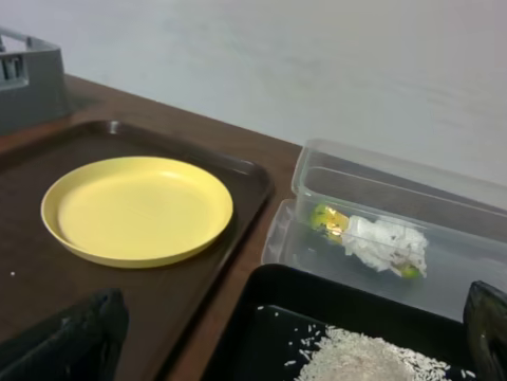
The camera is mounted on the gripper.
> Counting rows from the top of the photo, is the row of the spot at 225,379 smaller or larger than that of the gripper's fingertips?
larger
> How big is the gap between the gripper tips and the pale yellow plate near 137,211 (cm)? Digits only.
32.2
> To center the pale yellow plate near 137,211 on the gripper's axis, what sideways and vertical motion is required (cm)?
16.5 left, then 10.5 down
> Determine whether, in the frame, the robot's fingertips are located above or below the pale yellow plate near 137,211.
below
